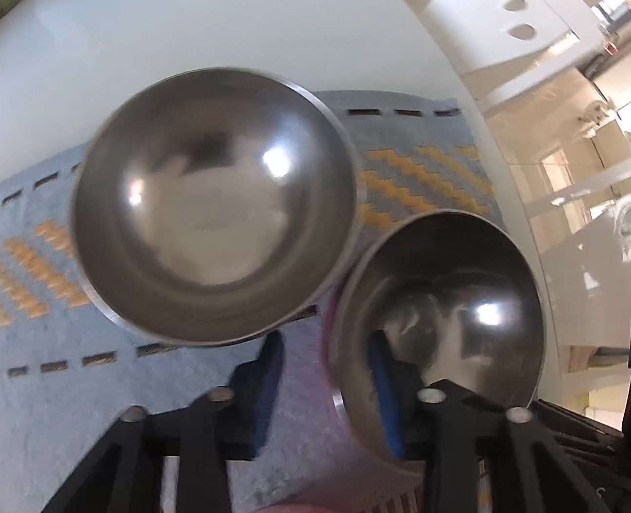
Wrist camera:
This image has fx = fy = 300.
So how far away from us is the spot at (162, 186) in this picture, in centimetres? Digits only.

11.9

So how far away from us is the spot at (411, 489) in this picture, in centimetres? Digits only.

14.6

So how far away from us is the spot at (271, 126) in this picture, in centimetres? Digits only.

12.3

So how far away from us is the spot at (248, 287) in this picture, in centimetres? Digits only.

12.0

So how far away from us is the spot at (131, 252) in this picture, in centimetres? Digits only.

10.6

